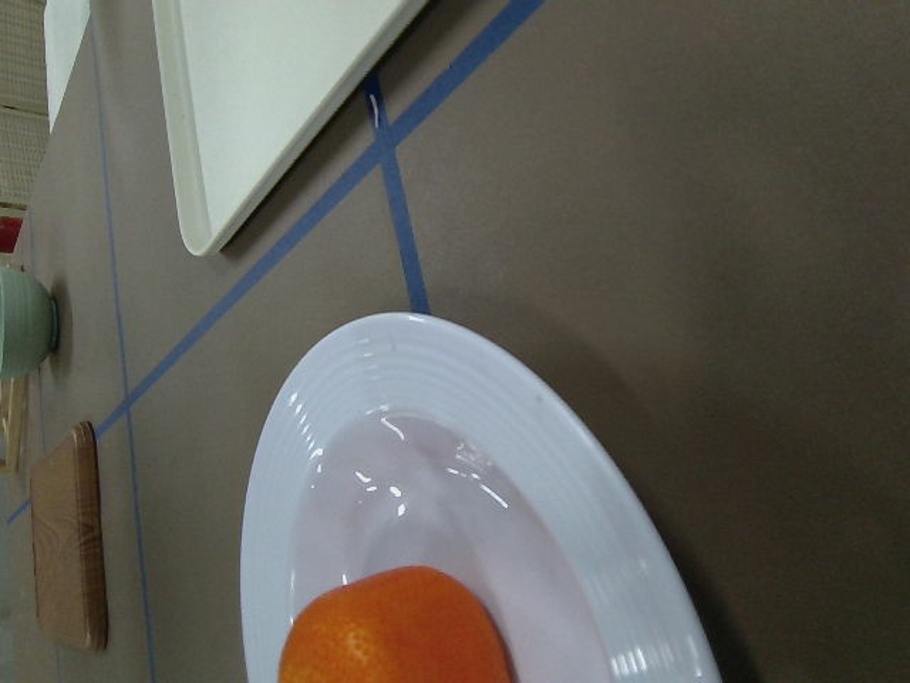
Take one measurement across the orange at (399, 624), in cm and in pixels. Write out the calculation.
Actual size ≈ 6.0 cm
Edges: (293, 624), (492, 624)
Size in the image = 492 − 293 = 199 px
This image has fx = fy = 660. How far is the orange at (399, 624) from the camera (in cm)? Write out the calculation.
Distance from the camera = focal length × actual size / size in the image = 660 × 6.0 / 199 = 19.9 cm
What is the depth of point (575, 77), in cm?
19.1
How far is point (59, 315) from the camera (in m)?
0.774
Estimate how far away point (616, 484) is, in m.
0.138
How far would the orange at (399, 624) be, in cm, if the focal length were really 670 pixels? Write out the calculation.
Distance from the camera = focal length × actual size / size in the image = 670 × 6.0 / 199 = 20.2 cm
